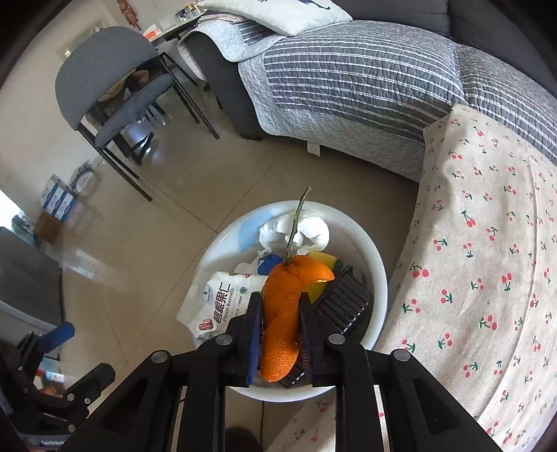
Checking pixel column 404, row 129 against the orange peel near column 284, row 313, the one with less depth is the orange peel near column 284, row 313.
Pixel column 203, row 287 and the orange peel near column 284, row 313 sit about 13.3 centimetres from each other.
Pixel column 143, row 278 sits 66.8 centimetres from the camera.
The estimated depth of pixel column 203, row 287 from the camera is 20.9 centimetres.
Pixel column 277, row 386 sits 14.3 centimetres from the camera.
